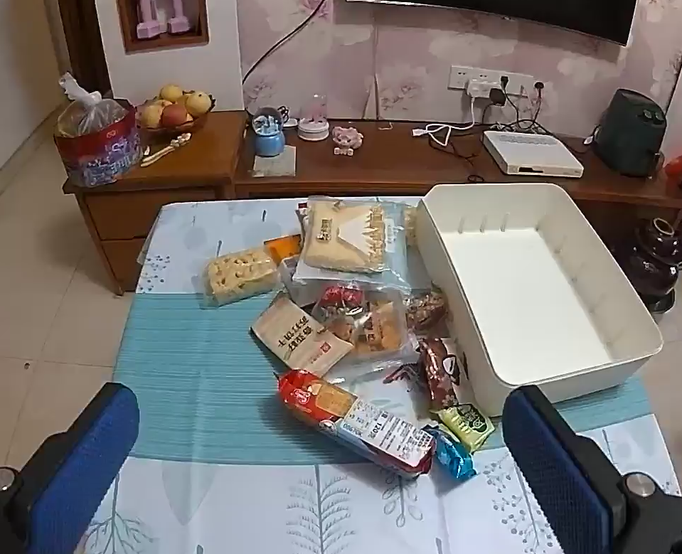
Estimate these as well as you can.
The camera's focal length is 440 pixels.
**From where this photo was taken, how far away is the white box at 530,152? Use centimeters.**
It's roughly 136.0cm from the lens.

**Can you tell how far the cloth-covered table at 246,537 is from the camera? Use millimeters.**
Around 347mm.

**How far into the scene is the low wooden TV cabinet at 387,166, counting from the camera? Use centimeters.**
About 130.9cm from the camera.

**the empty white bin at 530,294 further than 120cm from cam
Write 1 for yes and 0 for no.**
0

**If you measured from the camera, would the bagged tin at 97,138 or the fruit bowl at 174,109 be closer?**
The bagged tin sits closer.

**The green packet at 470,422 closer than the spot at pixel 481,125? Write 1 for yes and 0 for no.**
1

